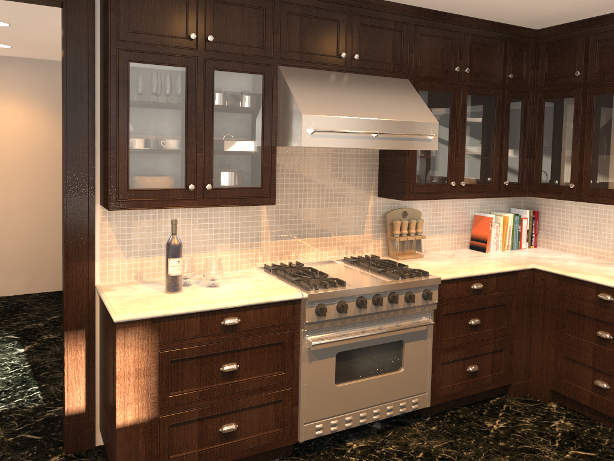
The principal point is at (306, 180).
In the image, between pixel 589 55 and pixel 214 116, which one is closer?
pixel 214 116

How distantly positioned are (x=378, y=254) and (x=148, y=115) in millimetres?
1907

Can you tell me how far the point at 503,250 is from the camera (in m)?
4.10

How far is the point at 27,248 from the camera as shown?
19.2 ft

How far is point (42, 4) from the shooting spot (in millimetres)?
2767

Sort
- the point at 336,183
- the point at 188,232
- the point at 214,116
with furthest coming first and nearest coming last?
1. the point at 336,183
2. the point at 188,232
3. the point at 214,116

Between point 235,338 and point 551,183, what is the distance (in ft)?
8.52

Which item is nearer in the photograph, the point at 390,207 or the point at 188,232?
the point at 188,232

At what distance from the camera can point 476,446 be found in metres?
3.00

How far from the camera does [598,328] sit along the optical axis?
10.7ft

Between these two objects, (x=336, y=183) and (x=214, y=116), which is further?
(x=336, y=183)

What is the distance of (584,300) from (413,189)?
126 centimetres

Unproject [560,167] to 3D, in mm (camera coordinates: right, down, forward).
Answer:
(1828, -91, 3810)

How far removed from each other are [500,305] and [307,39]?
84.6 inches

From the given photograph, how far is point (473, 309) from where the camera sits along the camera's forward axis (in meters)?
3.40

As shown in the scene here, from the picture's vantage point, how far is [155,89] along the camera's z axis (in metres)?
2.67

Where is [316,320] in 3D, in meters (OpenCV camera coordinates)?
(0.05, 0.73, 2.78)

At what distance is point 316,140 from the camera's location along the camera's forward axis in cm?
278

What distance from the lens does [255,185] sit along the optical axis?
9.72ft

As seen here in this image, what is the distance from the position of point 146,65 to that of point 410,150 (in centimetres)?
174

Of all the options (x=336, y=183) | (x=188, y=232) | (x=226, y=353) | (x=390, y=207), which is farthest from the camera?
(x=390, y=207)

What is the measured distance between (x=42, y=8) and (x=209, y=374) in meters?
2.74

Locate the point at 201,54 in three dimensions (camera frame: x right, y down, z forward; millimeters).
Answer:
(-553, -658, 2765)
